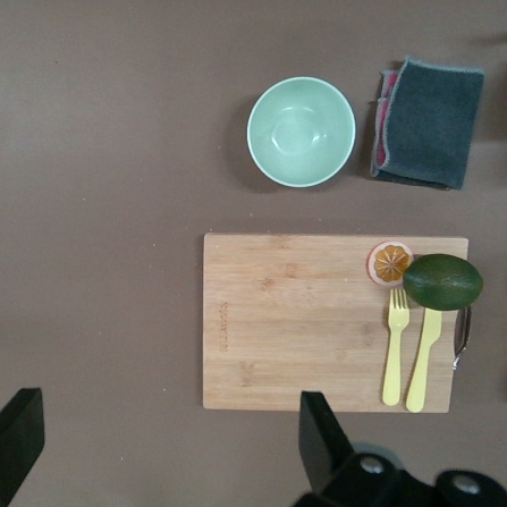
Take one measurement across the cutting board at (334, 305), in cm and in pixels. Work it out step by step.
Physical size: about 23.6 cm
Endpoints: (333, 410), (336, 236)
Size in pixels = sqrt((336 - 333)^2 + (410 - 236)^2) = 174 px
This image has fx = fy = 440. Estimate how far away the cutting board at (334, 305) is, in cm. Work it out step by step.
Depth = focal length * physical size / size in pixels = 440 * 23.6 / 174 = 59.7 cm
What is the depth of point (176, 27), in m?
0.524
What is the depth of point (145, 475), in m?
0.628
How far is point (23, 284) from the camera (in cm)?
58.6
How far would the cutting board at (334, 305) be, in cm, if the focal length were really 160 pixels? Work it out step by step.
Depth = focal length * physical size / size in pixels = 160 * 23.6 / 174 = 21.7 cm
